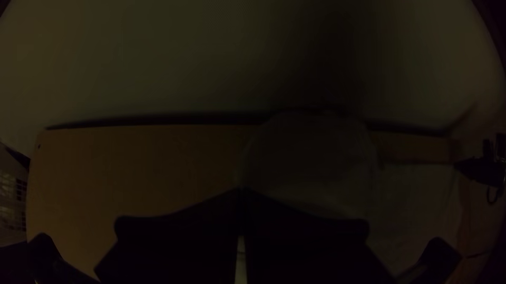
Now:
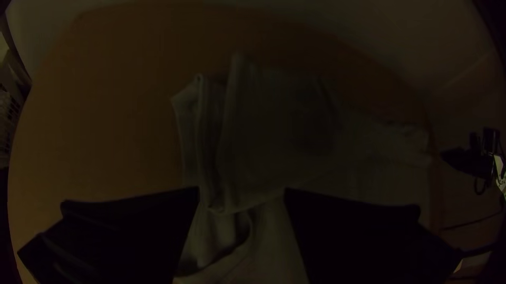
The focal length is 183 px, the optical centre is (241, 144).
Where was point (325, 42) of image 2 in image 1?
[385, 131]
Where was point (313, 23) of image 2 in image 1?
[375, 109]
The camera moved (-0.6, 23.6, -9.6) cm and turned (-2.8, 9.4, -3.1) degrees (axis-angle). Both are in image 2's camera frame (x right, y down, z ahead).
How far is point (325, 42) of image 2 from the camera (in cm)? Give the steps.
In image 1: (385, 131)
Lens distortion: too large to triangulate
Depth ≈ 37.5 cm
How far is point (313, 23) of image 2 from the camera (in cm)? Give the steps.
In image 1: (375, 109)
Lens distortion: too large to triangulate
Depth ≈ 33.9 cm
